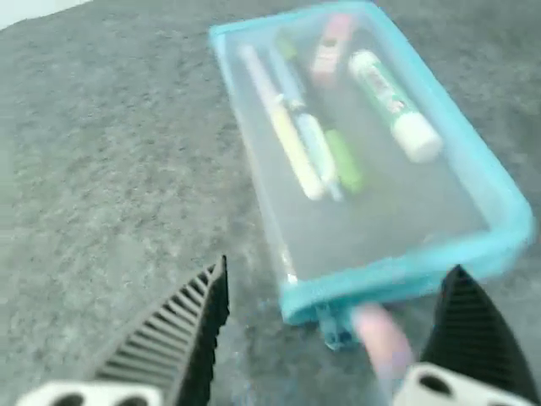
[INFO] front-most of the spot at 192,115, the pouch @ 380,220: pouch @ 380,220
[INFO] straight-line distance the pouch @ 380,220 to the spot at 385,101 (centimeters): 7
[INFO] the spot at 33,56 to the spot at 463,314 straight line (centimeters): 35
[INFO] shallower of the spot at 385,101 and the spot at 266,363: spot at 266,363
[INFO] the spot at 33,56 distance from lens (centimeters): 31
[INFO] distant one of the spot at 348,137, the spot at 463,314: spot at 348,137
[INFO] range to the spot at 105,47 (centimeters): 30
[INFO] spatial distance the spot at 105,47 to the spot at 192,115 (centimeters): 11
